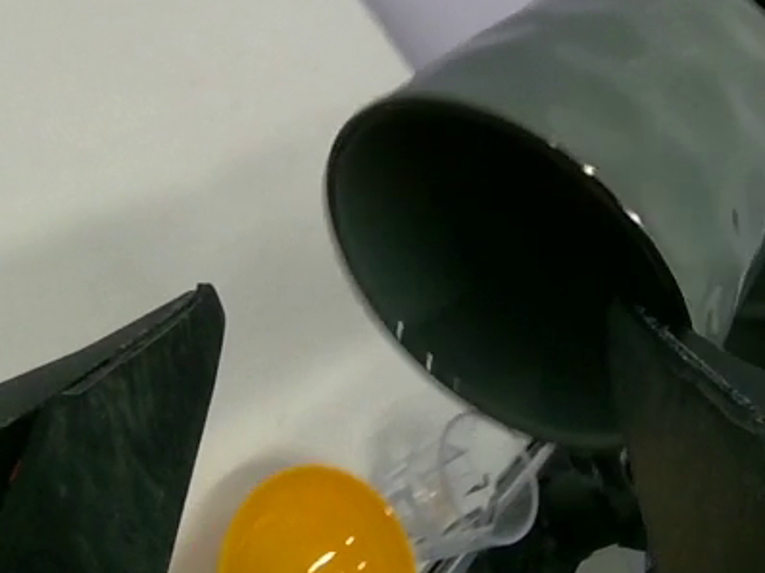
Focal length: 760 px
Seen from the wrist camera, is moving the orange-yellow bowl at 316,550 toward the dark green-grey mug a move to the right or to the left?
right
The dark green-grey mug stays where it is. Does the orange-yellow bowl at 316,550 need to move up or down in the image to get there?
up
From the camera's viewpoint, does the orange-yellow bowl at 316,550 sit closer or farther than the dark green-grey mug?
farther
